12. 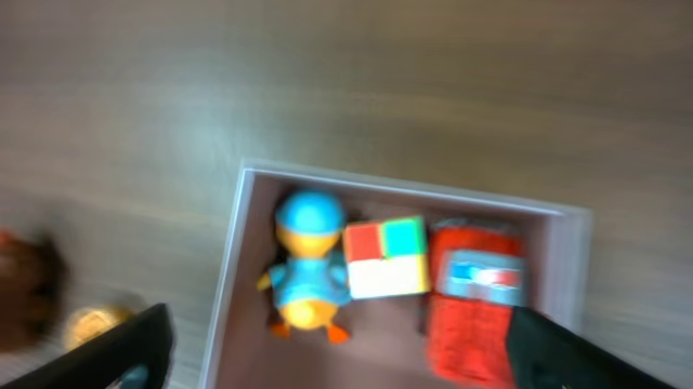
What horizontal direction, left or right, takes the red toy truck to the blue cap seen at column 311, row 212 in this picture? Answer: left
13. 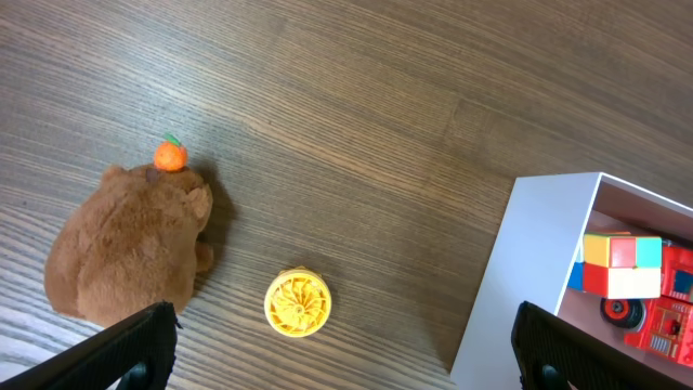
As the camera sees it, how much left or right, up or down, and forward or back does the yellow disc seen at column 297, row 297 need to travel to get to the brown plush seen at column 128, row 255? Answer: 86 millimetres to the left; 44 millimetres up; 70 millimetres back
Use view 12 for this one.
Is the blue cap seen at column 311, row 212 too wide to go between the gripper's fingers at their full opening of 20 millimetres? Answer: yep
